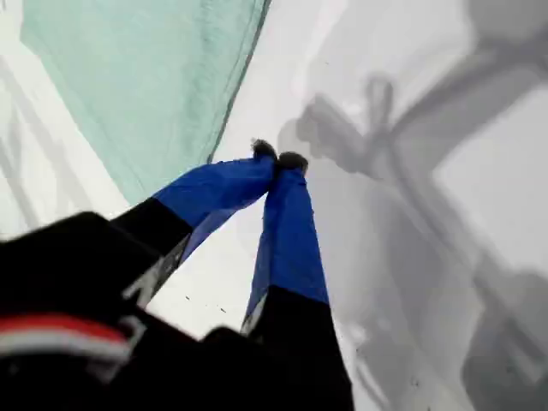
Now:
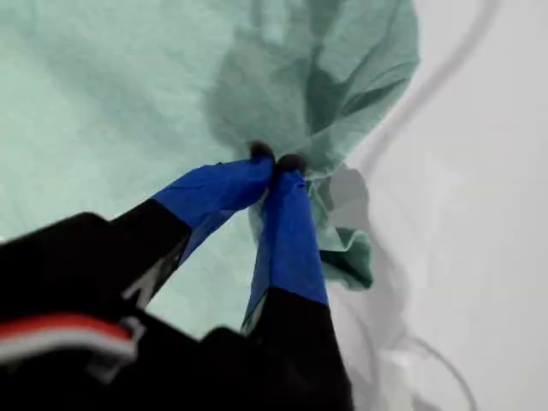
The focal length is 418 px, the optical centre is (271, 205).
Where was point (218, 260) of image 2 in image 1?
[209, 84]
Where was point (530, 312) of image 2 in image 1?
out of view
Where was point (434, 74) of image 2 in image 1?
out of view
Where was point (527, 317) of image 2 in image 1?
out of view
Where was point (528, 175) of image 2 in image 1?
out of view
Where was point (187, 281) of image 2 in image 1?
[179, 126]
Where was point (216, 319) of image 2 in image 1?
hidden
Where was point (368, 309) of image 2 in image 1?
[423, 144]
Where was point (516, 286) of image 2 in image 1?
out of view
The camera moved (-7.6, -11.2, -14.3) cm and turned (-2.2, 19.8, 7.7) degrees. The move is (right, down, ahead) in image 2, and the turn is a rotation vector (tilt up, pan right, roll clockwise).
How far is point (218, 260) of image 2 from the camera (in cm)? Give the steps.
Match in image 1: (209, 84)
Lens distortion: small
With the camera's turn undone = (209, 84) rotated by (2.2, -19.8, -7.7) degrees = (25, 71)
Parallax in x = 25 - 218 = -193 px
Pixels from centre = 25 - 271 = -246 px
Depth = (focal length · move right - pixels from centre · move ahead) / parallax = (418 · (-7.6) - (-246) · (-14.3)) / (-193) = (-3176.8 - 3517.8) / (-193) = -6694.6 / (-193) = 34.7 cm
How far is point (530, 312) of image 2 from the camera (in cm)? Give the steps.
Match in image 1: out of view, so can't triangulate
Depth by eye ≈ 26.6 cm
